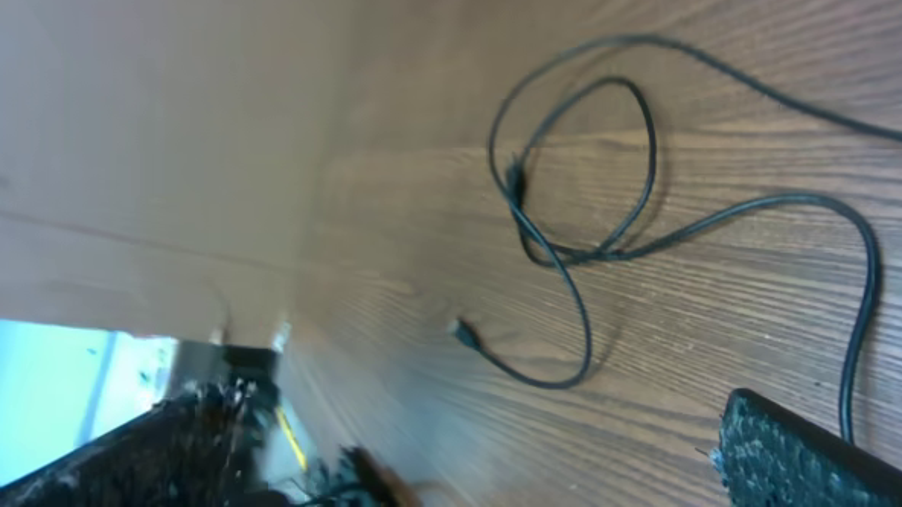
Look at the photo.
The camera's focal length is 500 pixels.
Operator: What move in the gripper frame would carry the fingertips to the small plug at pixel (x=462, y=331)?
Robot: left by 0.021 meters, down by 0.198 meters, forward by 0.299 meters
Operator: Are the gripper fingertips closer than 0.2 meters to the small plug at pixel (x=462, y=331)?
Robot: no
